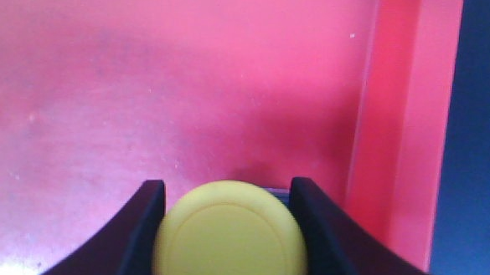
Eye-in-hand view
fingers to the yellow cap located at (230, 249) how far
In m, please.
0.019

